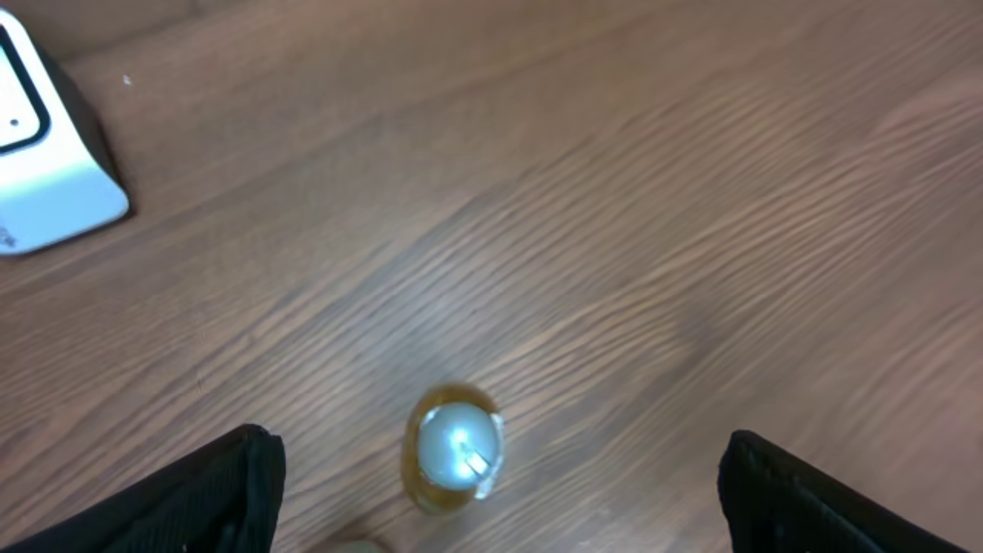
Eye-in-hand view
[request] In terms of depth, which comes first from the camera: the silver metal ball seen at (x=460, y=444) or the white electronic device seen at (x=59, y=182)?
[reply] The silver metal ball.
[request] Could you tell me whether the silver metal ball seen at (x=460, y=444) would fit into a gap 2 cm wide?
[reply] No.
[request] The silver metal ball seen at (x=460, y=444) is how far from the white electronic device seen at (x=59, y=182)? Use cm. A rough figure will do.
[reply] Around 31 cm.
